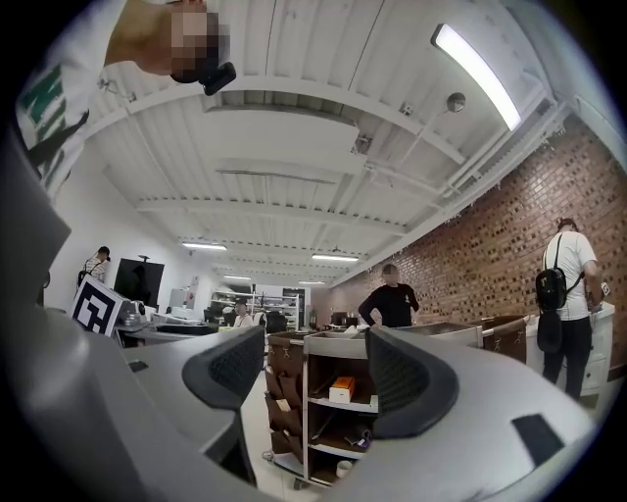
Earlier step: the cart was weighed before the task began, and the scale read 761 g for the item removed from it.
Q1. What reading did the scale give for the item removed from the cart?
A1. The scale read 761 g for the item removed from the cart.

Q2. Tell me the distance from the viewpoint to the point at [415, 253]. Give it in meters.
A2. Around 2.66 m.

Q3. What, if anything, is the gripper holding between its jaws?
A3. The gripper is not holding anything.

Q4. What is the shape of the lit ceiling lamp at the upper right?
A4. Long and narrow, like a bar

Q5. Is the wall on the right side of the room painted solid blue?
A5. No, the wall on the right is made of brown brick.

